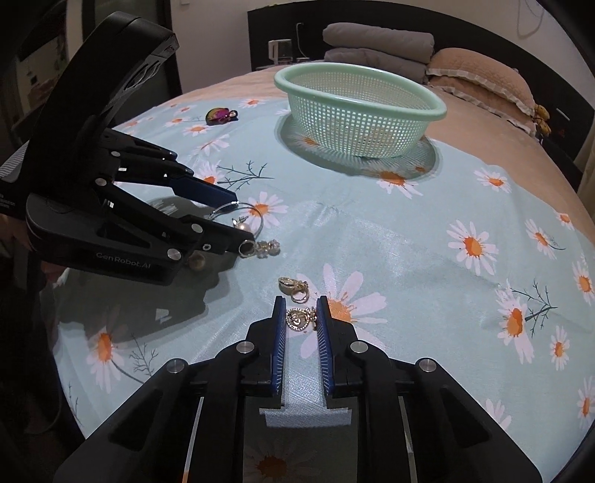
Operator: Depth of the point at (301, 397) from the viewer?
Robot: 92 mm
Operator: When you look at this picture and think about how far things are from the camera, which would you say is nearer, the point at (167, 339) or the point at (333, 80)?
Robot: the point at (167, 339)
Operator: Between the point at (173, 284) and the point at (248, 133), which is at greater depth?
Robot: the point at (248, 133)
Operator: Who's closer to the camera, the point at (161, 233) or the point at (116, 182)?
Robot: the point at (161, 233)
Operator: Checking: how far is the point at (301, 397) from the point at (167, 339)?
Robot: 81 mm
